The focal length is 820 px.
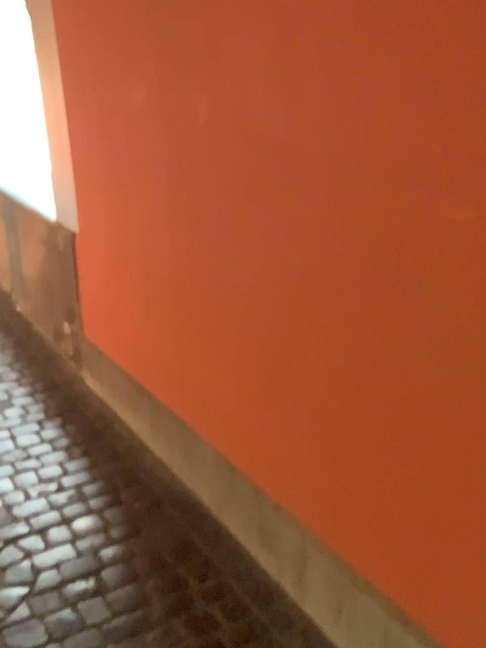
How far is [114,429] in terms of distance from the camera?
3.04 m

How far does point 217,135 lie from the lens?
2.02 m

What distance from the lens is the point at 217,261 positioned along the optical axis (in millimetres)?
2156

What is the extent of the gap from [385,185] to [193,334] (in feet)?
3.37

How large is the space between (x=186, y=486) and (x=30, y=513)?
1.60 feet

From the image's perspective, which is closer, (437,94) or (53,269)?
(437,94)

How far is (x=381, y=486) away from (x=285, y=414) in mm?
375

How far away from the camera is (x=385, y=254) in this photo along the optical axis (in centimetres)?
151

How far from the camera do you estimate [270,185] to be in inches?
72.4

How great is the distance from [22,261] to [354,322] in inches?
103

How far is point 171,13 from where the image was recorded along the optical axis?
210 centimetres

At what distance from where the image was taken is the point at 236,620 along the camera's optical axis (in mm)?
2042

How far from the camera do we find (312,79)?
5.28 ft

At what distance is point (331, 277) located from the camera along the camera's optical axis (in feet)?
5.54

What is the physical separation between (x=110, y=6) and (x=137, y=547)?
158cm

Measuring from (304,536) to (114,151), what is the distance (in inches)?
55.7

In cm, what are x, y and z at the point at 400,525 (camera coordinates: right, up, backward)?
(32, -40, -163)

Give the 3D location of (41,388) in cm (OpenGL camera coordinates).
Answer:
(-84, -27, -343)

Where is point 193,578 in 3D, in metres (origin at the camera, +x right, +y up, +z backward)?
(-0.13, -0.69, -2.20)
